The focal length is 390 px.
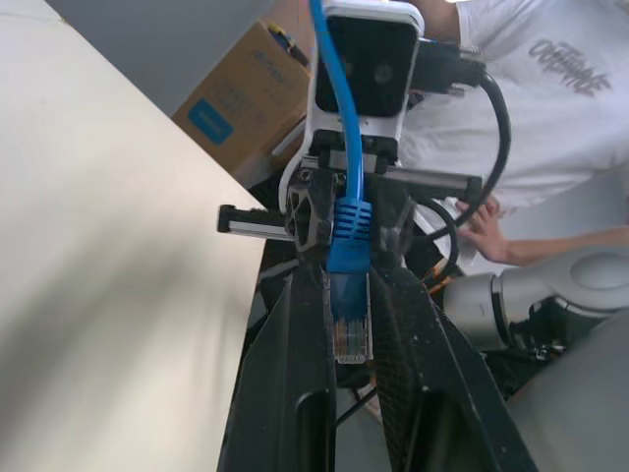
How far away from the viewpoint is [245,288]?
45.2 cm

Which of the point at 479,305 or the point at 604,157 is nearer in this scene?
the point at 479,305

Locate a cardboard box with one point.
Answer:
(245, 93)

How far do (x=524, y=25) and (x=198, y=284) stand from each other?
0.84 meters

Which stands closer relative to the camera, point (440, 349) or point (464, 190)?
point (440, 349)

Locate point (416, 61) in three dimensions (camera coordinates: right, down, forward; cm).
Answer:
(3.9, -6.9, 15.0)

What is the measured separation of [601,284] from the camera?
258mm

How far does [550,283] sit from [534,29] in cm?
75.0

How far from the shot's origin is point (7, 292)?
0.24 m

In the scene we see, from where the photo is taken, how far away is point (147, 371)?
0.932ft

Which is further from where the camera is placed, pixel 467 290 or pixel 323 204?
pixel 467 290

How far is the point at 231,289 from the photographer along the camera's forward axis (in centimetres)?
43.1

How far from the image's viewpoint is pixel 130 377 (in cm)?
27.0

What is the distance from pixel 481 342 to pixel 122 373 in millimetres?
268

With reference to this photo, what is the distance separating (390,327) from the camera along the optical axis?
71 millimetres

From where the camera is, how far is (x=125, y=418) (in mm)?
248

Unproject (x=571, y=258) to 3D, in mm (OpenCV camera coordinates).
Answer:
(188, 15, 281)

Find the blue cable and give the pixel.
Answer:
(345, 220)

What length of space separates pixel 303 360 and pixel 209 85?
89.2cm
